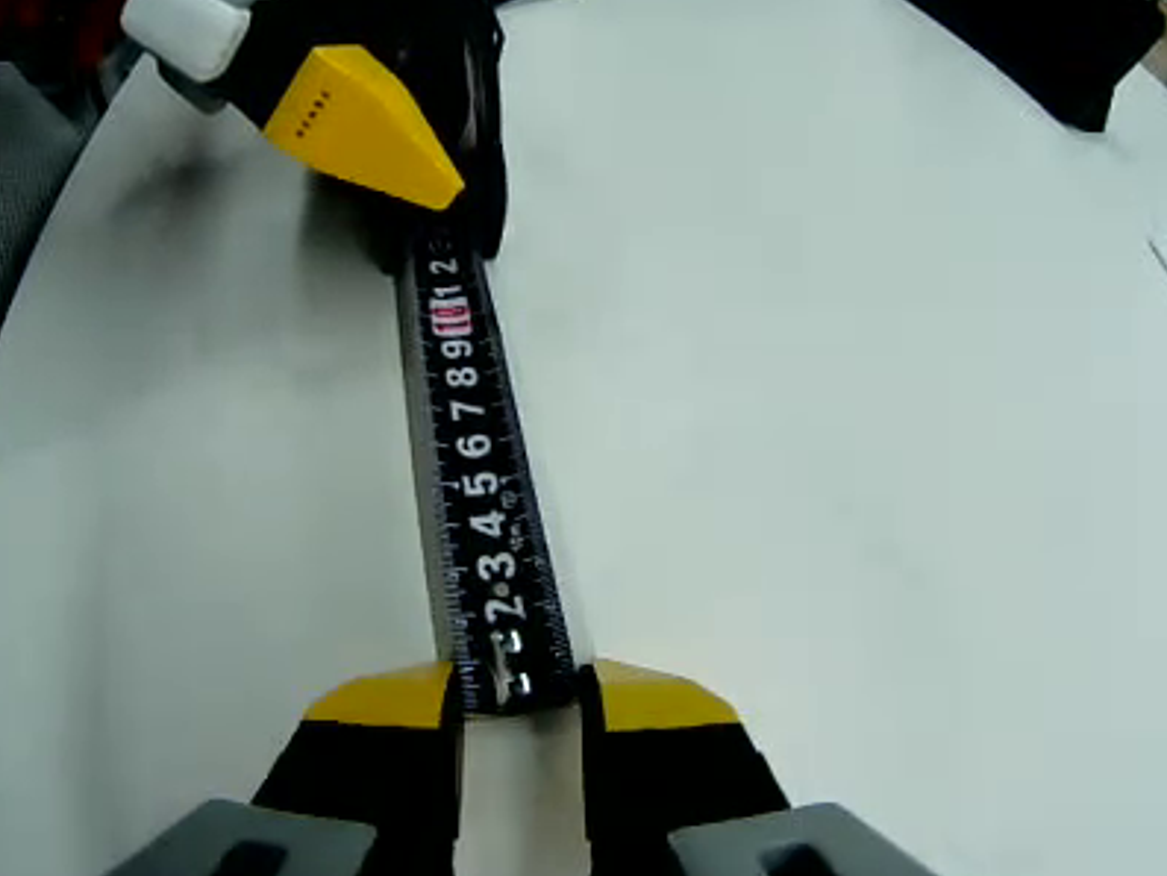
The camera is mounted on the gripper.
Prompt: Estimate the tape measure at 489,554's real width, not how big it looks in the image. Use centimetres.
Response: roughly 2.5cm

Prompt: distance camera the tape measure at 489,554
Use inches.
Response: roughly 5.1in

